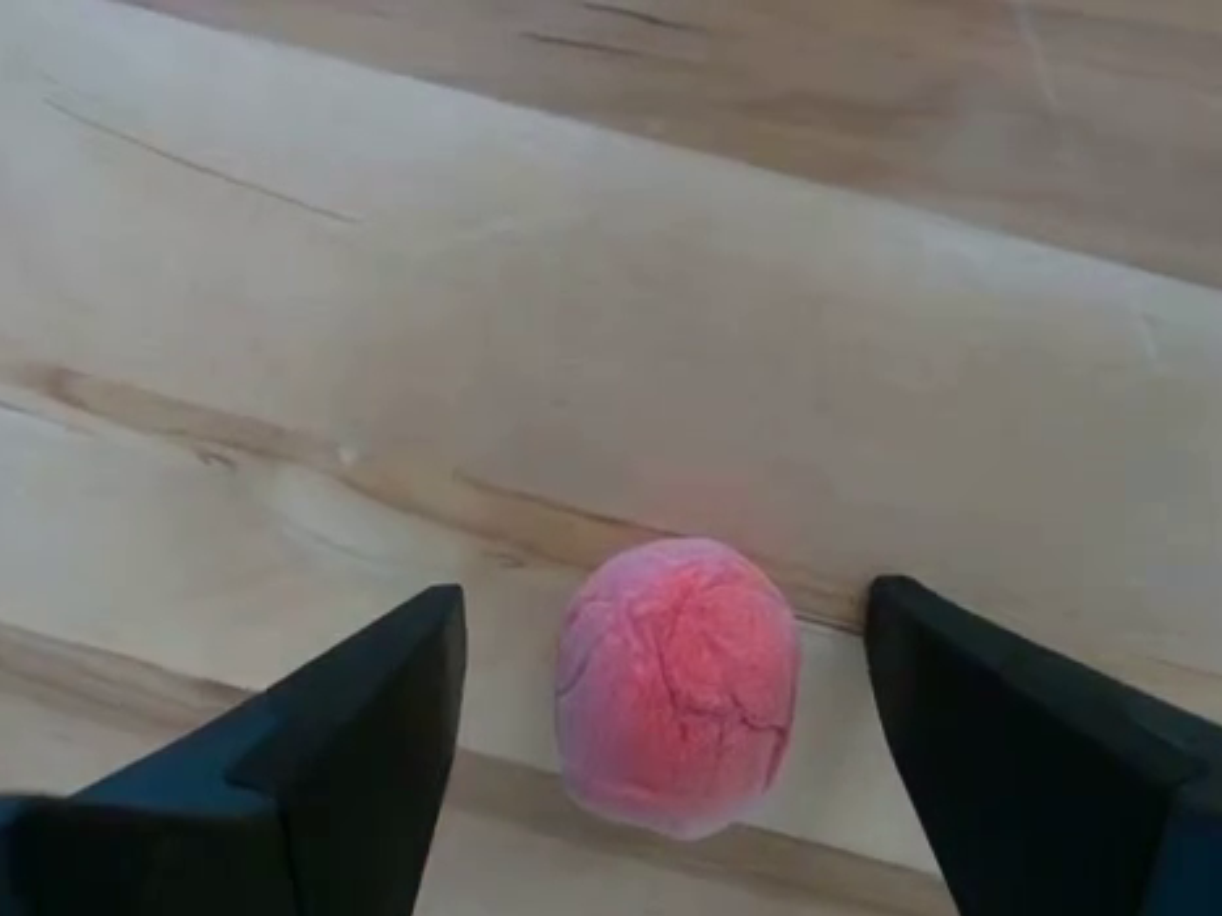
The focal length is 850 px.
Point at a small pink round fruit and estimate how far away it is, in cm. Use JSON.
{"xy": [676, 645], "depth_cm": 8.9}
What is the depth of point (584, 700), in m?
0.092
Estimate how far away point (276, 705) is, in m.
0.071
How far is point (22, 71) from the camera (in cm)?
8.9
